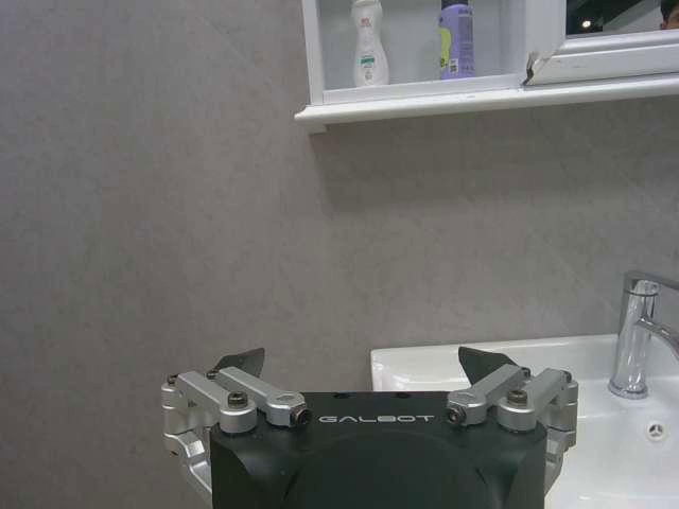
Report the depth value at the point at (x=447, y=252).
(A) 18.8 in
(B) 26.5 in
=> B
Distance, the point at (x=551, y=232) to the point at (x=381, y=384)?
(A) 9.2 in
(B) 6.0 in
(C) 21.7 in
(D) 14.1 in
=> D
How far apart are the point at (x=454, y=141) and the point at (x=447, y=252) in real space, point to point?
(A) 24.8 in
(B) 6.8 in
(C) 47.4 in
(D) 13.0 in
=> B
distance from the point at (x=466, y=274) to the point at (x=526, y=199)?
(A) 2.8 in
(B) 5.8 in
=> B
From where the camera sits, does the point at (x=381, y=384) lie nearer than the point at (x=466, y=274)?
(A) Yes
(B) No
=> A
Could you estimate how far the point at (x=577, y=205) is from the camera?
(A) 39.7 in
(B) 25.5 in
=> B
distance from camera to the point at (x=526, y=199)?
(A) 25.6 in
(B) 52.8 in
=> A
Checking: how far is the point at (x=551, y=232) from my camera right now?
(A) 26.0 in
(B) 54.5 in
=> A
